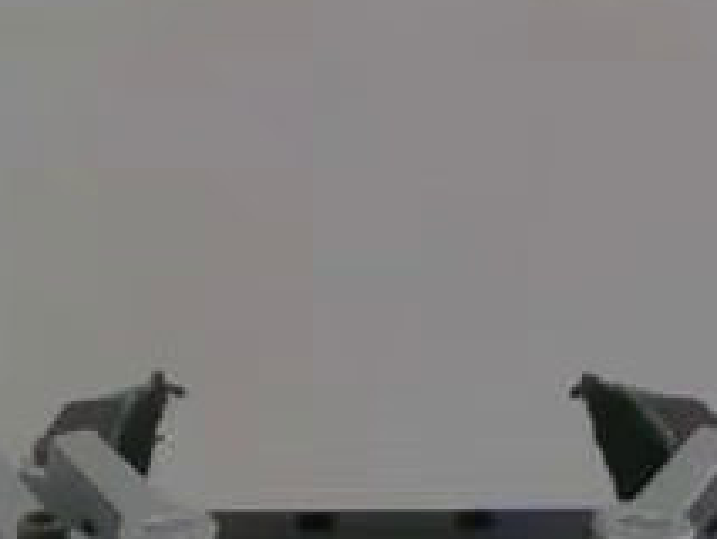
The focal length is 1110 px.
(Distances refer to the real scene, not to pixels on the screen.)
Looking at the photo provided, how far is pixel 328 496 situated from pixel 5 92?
12.63 inches

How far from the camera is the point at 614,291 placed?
697 mm

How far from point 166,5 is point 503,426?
1.093 ft

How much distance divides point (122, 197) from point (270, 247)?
0.10 m

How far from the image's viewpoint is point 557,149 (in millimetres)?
690

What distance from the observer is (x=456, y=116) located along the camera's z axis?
0.69 metres

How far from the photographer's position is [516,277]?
69.5 centimetres

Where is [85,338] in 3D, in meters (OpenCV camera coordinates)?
(-0.170, 0.042, 0.692)

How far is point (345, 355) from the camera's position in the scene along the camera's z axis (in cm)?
69.6

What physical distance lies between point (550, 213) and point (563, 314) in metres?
0.06

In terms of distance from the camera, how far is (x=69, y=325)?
0.69 meters

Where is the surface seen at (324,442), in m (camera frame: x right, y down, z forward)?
(-0.022, 0.105, 0.700)

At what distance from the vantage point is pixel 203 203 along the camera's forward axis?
687mm

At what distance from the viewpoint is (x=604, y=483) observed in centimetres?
70.5

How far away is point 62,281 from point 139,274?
0.05 metres

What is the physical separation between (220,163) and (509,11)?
203 mm

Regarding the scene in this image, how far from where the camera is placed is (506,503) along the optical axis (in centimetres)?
72.2

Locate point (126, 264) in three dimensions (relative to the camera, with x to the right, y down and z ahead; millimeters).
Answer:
(-145, -4, 689)
